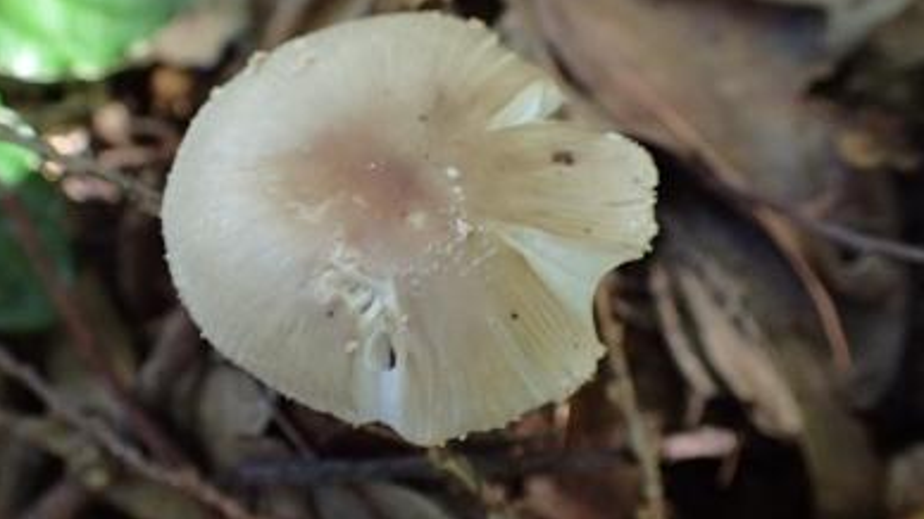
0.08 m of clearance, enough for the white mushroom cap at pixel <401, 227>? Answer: Yep
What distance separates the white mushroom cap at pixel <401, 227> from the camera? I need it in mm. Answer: 222 mm
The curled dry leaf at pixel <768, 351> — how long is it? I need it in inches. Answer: 1.7 in
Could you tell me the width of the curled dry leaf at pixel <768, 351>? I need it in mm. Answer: 16 mm
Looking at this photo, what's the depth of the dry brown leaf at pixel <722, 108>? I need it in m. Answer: 0.279 m
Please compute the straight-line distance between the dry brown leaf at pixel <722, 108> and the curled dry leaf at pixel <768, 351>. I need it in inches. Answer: 1.2 in
